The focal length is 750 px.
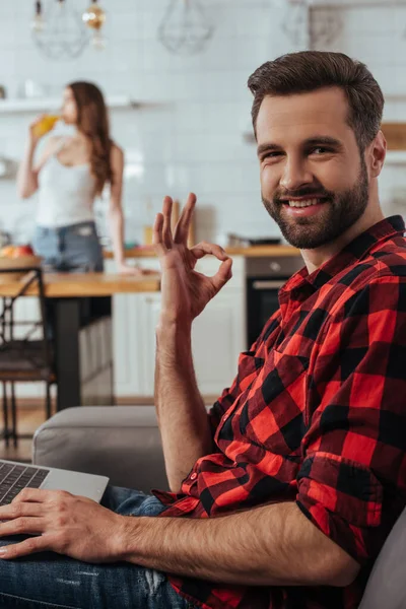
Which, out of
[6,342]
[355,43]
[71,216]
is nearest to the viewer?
[6,342]

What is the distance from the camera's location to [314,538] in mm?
820

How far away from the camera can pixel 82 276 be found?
287cm

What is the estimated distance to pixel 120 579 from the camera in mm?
1011

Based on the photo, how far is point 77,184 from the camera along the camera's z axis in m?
3.68

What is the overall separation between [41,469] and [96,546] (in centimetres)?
33

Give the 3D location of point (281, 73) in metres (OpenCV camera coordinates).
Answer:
(0.11, -0.33, 1.08)

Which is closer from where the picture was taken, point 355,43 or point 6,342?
point 6,342

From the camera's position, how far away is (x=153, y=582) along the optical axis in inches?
39.8

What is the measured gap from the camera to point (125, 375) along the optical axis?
14.6 ft

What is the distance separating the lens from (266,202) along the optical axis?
1158 mm

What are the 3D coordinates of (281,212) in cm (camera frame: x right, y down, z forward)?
(12, -14, 112)

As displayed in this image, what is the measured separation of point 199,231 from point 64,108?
5.59ft

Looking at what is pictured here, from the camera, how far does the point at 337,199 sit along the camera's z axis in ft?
3.51

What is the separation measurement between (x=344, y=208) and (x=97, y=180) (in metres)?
2.65

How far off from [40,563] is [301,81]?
0.77 m

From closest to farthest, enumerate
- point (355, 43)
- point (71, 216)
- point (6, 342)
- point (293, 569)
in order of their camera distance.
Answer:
point (293, 569)
point (6, 342)
point (71, 216)
point (355, 43)

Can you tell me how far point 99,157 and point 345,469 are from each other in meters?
2.91

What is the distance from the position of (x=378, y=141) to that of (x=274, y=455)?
50 cm

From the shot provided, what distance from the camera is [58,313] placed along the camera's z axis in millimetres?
2656

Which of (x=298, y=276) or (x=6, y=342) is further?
(x=6, y=342)

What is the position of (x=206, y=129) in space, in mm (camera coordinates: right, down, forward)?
(23, -1157, 4945)

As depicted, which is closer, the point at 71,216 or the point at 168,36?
the point at 71,216
